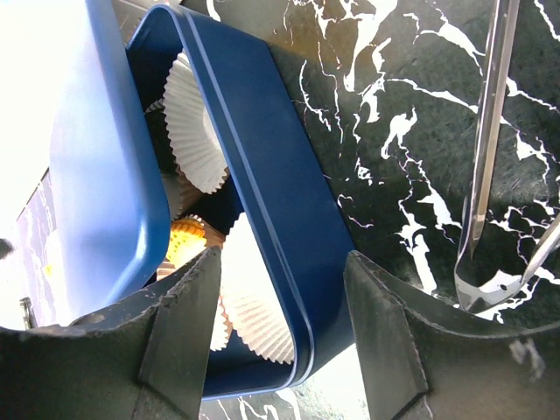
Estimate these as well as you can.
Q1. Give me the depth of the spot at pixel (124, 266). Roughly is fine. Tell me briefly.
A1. From where the picture was taken, the spot at pixel (124, 266) is about 15 cm away.

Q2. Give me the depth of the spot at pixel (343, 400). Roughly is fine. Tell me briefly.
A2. From where the picture was taken, the spot at pixel (343, 400) is about 18 cm away.

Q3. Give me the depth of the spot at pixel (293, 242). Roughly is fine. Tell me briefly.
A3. From where the picture was taken, the spot at pixel (293, 242) is about 14 cm away.

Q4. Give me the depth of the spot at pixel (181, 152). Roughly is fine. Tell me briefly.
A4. From where the picture was taken, the spot at pixel (181, 152) is about 21 cm away.

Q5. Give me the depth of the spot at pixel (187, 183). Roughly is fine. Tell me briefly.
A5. From where the picture was taken, the spot at pixel (187, 183) is about 22 cm away.

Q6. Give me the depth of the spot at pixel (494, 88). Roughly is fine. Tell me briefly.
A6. From where the picture was taken, the spot at pixel (494, 88) is about 13 cm away.

